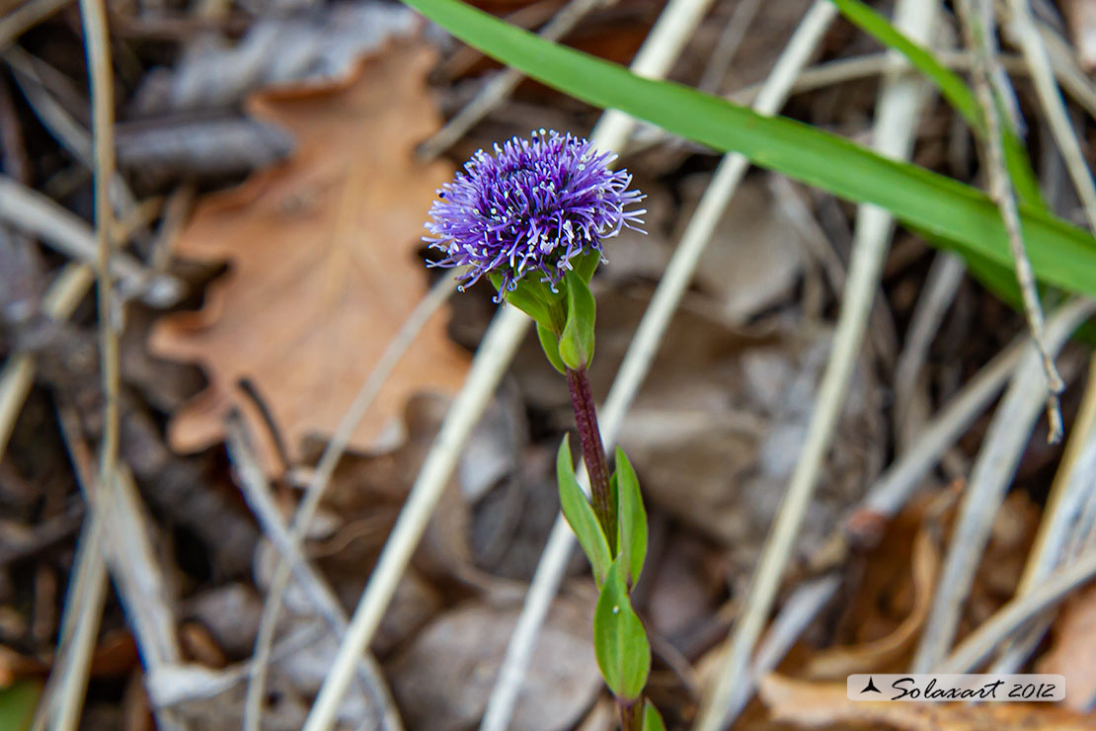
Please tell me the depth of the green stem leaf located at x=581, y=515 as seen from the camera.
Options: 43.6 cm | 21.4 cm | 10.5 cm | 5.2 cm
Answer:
10.5 cm
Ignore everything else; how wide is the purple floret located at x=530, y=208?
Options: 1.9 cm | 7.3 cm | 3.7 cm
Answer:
1.9 cm
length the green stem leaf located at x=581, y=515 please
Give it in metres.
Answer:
0.014 m
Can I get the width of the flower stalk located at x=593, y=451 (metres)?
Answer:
0.002 m
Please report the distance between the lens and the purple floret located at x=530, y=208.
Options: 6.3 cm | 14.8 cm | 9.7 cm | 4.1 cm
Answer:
9.7 cm
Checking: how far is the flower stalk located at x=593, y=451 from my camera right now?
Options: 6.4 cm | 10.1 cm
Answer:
10.1 cm
